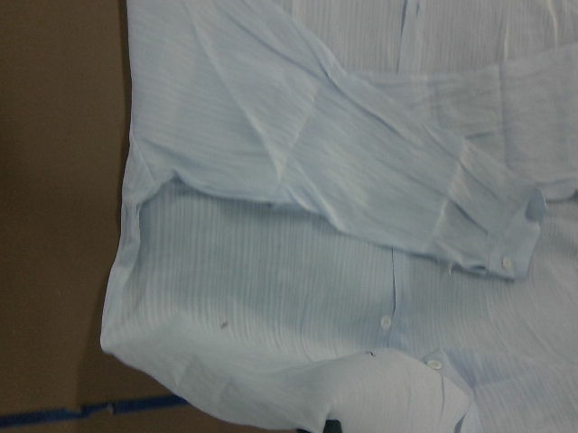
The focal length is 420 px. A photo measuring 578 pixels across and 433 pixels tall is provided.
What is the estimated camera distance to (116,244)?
1.084 ft

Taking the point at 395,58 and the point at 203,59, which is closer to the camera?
the point at 203,59

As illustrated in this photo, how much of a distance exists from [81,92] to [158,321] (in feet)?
0.608

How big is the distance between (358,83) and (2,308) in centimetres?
33.5

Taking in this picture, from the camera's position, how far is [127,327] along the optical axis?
296 mm

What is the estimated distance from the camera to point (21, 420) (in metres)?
0.313

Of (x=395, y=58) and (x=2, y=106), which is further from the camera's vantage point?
(x=395, y=58)

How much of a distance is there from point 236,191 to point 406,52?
0.669 ft

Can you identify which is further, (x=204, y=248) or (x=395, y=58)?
(x=395, y=58)

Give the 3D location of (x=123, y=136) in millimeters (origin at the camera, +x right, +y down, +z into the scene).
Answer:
(-131, -65, 330)

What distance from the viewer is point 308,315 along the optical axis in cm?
35.8

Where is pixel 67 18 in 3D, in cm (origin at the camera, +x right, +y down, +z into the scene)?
(-17.0, -15.4, 32.0)

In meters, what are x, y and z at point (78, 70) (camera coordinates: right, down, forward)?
(-0.163, -0.114, 0.323)

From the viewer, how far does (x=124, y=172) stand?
13.01 inches

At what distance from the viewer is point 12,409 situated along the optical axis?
1.020 ft

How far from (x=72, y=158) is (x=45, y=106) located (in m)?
0.043

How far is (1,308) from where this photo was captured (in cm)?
30.8

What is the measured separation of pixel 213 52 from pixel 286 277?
0.632 ft

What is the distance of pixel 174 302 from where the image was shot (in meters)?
0.319

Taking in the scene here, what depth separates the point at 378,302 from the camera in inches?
14.96

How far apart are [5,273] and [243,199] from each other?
18.4 centimetres
